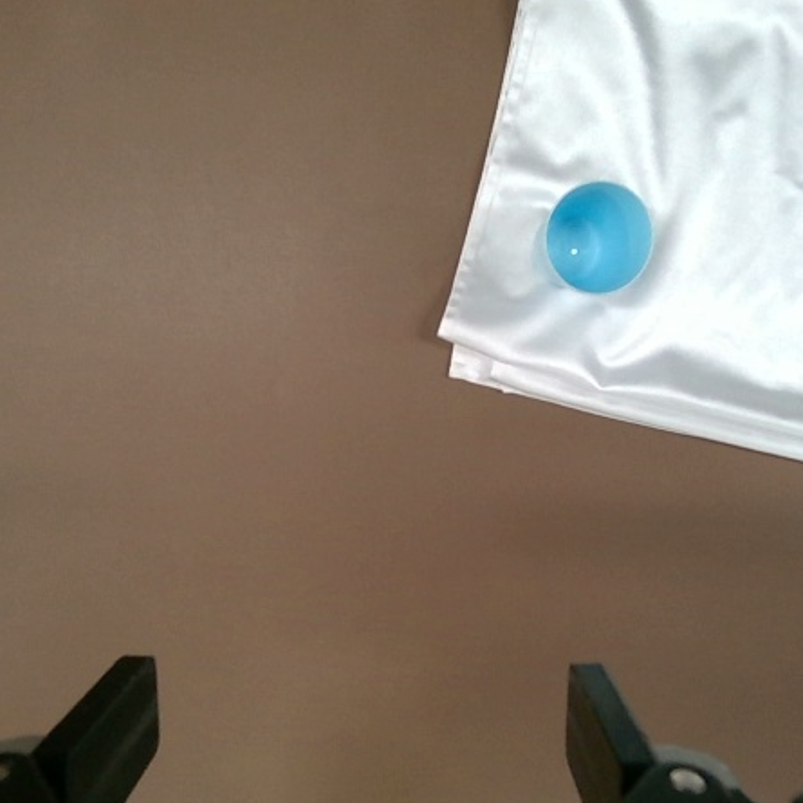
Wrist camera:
gripper-frame up/down to the blue cup:
17 centimetres up
the blue cup distance along gripper axis:
35 centimetres
hand lateral shift for the blue cup:
15 centimetres to the right
